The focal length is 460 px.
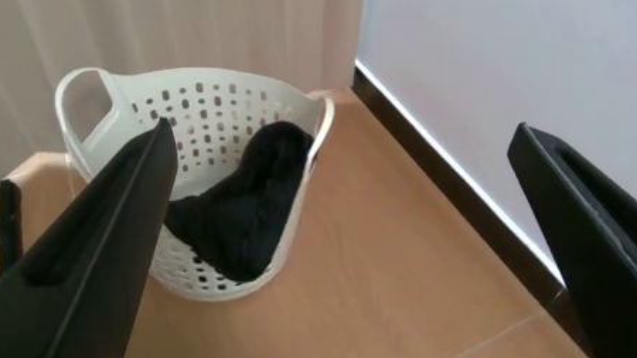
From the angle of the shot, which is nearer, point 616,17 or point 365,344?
point 616,17

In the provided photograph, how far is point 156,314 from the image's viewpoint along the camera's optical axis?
90.9 centimetres

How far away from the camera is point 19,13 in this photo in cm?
86.1

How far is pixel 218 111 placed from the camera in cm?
98.8

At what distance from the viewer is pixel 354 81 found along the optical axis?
1.384 metres

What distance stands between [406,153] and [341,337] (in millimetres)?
546

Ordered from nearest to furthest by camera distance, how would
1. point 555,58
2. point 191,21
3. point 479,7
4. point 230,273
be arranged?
point 230,273
point 555,58
point 479,7
point 191,21

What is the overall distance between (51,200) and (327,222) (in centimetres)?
65.9

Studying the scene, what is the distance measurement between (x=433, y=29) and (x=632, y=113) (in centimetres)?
45.7

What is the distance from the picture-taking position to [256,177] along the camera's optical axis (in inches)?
26.63

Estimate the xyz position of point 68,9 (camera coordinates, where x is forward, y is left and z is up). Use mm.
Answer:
(921, 511, 348)

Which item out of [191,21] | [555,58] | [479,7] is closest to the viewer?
[555,58]

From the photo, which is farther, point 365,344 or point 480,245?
point 480,245

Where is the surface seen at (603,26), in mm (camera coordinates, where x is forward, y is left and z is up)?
(669, -417, 223)

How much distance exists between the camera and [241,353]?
2.843 feet

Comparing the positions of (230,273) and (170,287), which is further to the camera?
(170,287)

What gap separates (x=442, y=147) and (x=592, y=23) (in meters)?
0.473

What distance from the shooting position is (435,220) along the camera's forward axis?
1.100 metres

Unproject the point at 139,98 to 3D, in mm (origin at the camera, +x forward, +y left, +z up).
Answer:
(893, 349, 158)

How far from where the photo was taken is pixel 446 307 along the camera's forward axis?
0.951 metres

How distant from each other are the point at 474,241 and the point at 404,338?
300 mm

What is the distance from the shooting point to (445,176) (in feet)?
3.708

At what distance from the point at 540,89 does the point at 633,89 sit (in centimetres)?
16.2
